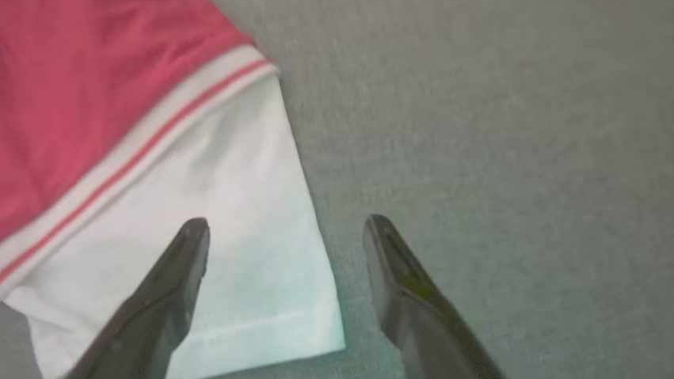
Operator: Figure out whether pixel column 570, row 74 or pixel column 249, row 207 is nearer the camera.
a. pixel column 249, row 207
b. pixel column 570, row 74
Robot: a. pixel column 249, row 207
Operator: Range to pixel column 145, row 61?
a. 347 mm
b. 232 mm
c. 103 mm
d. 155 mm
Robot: d. 155 mm
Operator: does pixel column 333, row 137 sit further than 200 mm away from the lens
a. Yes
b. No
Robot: b. No
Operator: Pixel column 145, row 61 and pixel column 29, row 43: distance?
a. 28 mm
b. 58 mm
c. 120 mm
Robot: b. 58 mm
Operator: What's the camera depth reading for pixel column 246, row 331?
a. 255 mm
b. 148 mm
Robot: b. 148 mm
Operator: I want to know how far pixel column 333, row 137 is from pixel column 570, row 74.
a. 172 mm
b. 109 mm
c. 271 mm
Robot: b. 109 mm
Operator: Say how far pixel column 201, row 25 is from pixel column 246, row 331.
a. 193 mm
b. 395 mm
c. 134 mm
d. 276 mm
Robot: c. 134 mm
